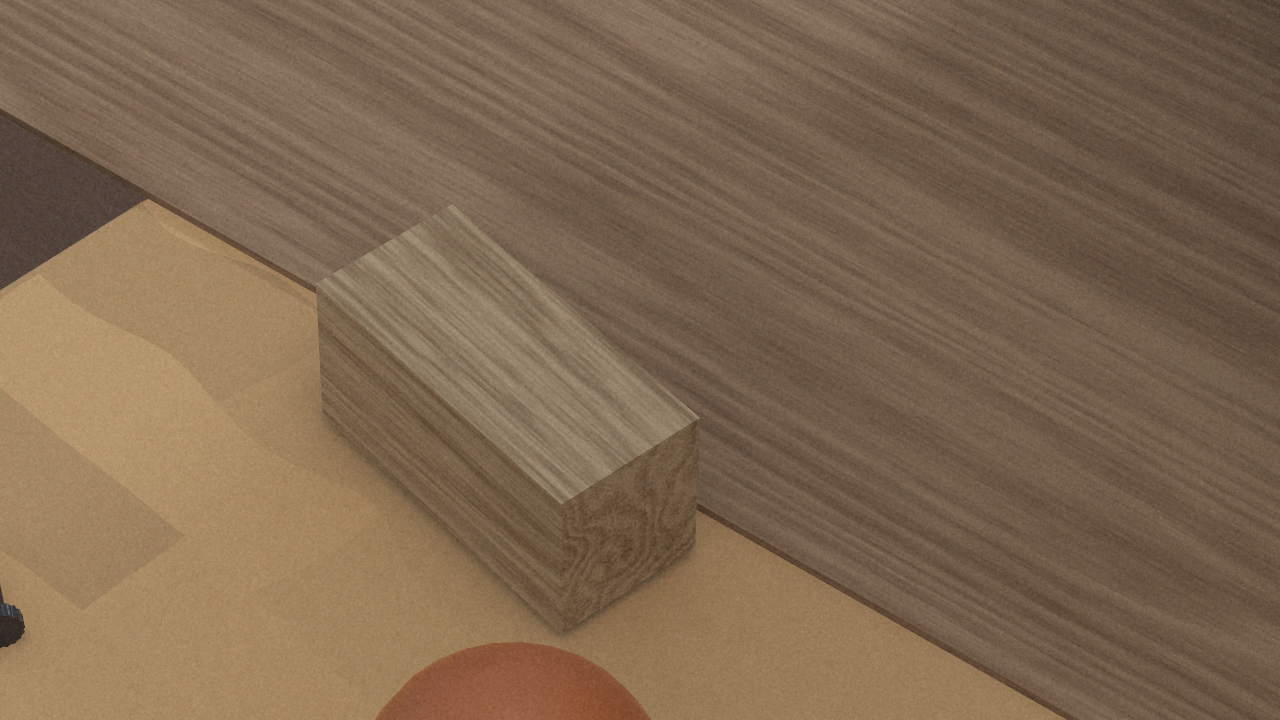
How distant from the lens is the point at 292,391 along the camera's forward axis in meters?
0.935

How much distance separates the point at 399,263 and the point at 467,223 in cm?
1.7

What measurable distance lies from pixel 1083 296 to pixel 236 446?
6.84 inches

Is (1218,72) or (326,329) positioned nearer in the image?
(326,329)

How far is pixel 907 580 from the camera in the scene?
0.901 metres

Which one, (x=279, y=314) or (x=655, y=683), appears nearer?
(x=655, y=683)

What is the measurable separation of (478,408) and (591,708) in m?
0.087

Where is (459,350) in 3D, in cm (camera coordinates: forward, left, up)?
(89.0, 3.4, 0.2)

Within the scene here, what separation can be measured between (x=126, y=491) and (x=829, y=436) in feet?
0.452

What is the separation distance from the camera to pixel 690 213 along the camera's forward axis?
96.8 centimetres

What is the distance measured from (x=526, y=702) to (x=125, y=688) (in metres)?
0.107

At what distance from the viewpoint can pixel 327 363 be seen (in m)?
0.915

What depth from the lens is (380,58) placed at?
3.276 ft

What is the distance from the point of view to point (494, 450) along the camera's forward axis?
0.875 metres

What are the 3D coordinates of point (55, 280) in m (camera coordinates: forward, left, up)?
(0.955, 0.118, 0.016)

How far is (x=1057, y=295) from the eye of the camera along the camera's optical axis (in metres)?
0.954

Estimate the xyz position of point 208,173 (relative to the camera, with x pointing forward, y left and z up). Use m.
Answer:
(0.974, 0.089, 0.039)

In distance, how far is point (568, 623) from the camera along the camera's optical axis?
890 mm

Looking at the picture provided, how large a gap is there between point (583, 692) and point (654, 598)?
0.087m

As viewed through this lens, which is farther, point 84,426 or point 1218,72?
point 1218,72

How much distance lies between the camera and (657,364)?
0.939m
